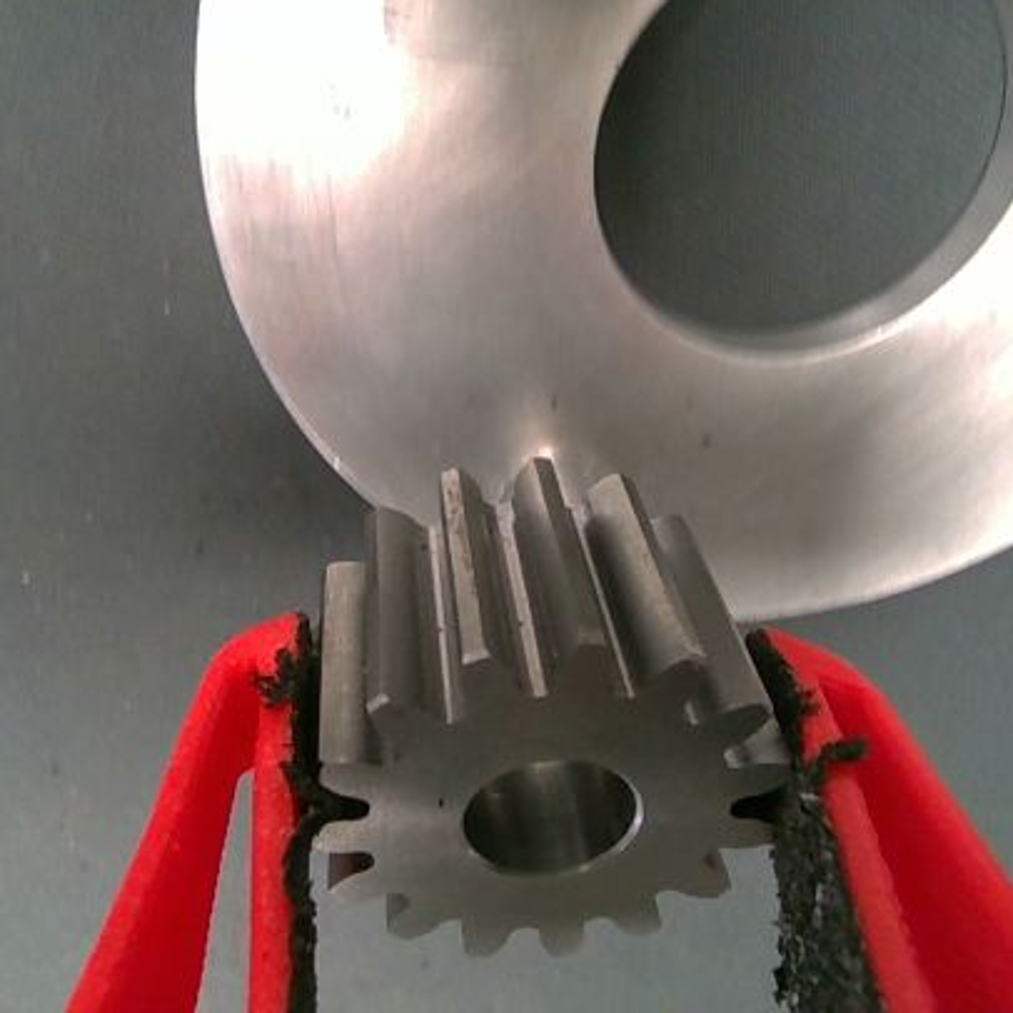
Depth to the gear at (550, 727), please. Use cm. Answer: 7.7
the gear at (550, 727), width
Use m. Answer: 0.036
